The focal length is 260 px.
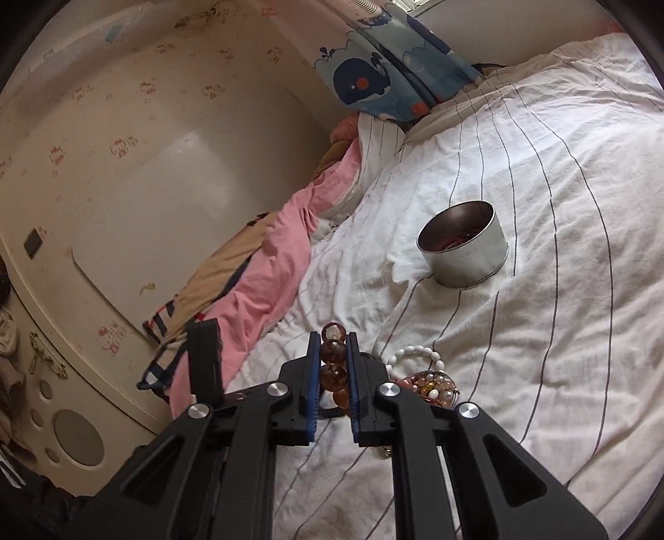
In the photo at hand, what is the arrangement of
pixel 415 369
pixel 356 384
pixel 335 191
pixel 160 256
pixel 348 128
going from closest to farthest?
pixel 356 384 < pixel 415 369 < pixel 335 191 < pixel 160 256 < pixel 348 128

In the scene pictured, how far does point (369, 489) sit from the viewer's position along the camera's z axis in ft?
0.43

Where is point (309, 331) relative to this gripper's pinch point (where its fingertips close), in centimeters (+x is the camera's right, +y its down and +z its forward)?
(-4.0, 4.8, 28.1)

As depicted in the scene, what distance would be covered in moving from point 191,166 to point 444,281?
39.41 inches

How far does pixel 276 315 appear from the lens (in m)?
0.50

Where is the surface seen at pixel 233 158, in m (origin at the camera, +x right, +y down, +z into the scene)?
(-0.423, -0.508, 0.939)

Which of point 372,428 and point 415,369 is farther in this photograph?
point 415,369

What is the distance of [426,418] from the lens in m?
0.06

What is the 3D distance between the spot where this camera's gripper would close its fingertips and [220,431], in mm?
77

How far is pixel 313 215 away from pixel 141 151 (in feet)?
2.58

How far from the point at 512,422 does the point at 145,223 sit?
1.04m

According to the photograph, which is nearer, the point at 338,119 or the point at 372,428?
the point at 372,428

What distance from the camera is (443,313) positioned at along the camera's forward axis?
0.23 metres

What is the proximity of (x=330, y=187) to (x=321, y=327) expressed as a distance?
1.430 feet

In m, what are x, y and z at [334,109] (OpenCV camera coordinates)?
(0.007, -0.867, 1.106)

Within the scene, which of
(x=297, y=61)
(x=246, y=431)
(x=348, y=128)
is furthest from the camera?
(x=297, y=61)

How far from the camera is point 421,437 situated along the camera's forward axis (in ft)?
0.18

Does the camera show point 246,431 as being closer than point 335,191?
Yes

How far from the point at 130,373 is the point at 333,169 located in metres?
0.97

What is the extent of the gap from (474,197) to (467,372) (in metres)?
0.27

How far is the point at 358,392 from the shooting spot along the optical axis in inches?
3.05

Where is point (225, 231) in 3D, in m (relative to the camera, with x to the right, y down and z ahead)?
(-0.405, -0.180, 0.896)

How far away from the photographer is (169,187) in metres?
0.78

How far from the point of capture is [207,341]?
7.63 inches

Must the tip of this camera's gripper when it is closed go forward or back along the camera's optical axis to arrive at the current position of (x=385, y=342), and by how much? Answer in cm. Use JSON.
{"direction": "forward", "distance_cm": 11.9}

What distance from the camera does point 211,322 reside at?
0.20 m

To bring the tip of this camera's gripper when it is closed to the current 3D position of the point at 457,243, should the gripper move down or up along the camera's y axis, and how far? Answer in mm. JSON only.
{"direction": "up", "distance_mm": 79}
